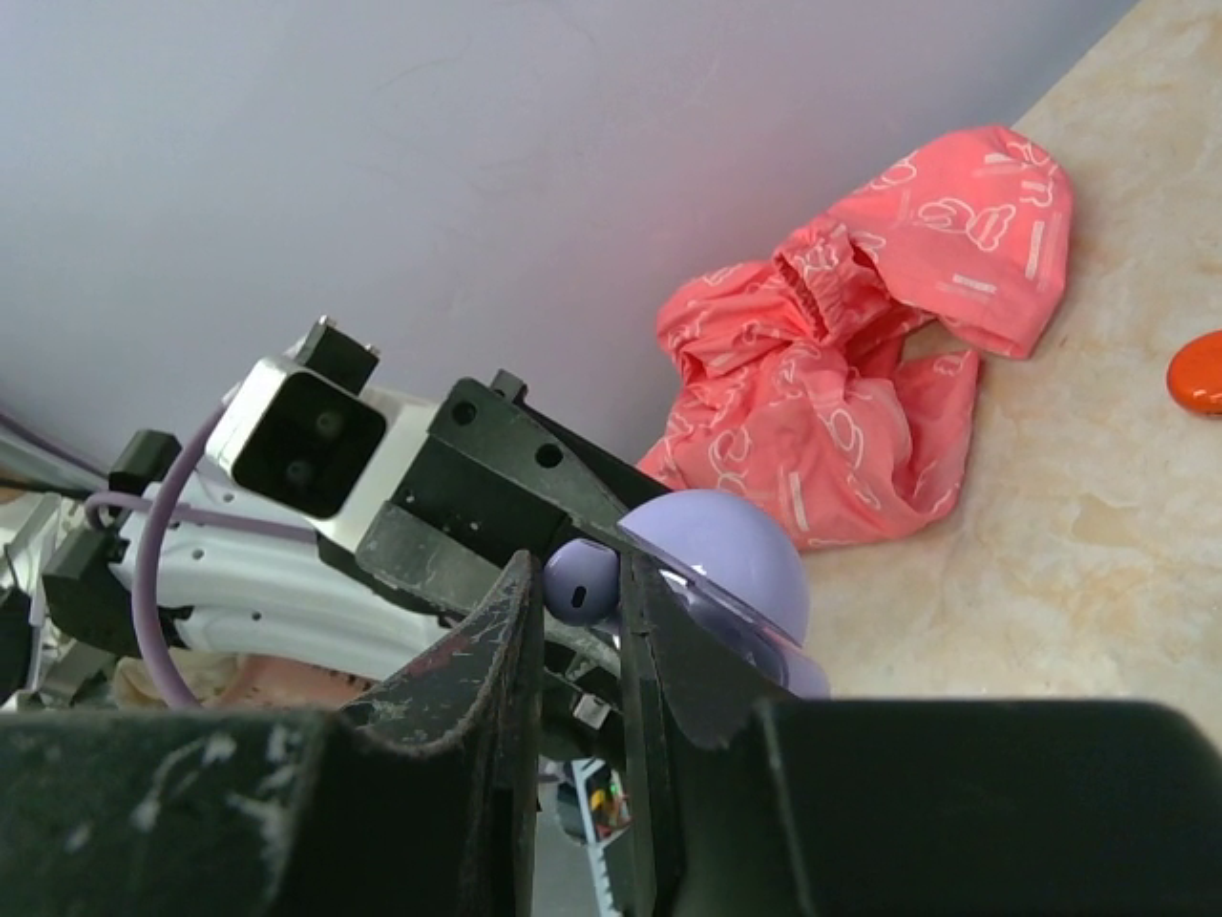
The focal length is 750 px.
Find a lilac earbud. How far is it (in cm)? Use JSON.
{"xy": [583, 572], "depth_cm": 13.6}
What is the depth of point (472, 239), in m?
0.636
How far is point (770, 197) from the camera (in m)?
0.669
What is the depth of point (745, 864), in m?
0.045
